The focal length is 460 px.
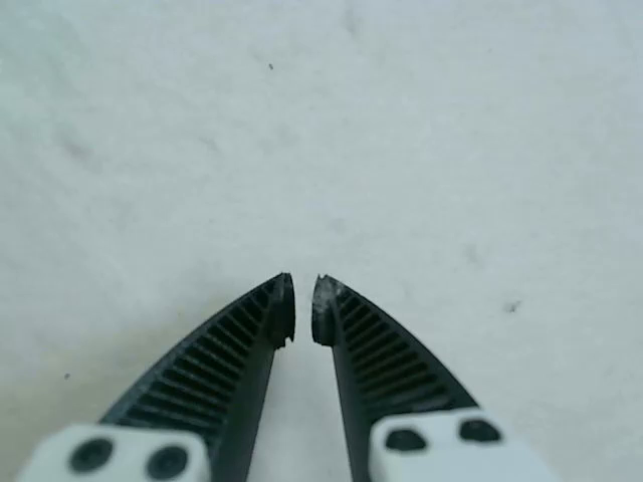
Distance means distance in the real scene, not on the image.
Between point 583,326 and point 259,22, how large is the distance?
148 mm

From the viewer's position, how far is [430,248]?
0.149 meters

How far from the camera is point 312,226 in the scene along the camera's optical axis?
144 mm

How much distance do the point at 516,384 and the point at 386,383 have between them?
0.072m

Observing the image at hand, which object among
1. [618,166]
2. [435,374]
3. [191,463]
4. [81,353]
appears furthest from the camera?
[618,166]

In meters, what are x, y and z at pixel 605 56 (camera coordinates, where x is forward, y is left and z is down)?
(0.172, -0.109, -0.067)

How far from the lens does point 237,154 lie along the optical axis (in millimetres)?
145

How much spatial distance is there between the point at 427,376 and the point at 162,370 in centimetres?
5.5

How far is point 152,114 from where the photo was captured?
143mm

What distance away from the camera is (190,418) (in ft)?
0.281

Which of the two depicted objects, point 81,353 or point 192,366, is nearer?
point 192,366

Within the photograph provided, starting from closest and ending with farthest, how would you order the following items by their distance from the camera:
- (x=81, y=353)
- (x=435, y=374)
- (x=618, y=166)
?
(x=435, y=374) < (x=81, y=353) < (x=618, y=166)

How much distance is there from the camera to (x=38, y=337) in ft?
0.418

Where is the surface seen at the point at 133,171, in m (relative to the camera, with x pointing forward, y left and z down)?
(0.139, 0.056, -0.019)

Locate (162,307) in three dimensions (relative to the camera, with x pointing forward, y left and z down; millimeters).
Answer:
(133, 45, 22)

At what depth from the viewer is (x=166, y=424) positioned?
84mm

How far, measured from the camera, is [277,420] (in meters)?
0.132

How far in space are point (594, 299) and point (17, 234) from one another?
7.16 inches

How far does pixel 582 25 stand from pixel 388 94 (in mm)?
84

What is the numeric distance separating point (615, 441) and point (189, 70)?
182 millimetres

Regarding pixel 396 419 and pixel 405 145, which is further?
pixel 405 145

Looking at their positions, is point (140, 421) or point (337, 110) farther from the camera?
point (337, 110)

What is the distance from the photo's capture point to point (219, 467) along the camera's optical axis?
7.9 centimetres
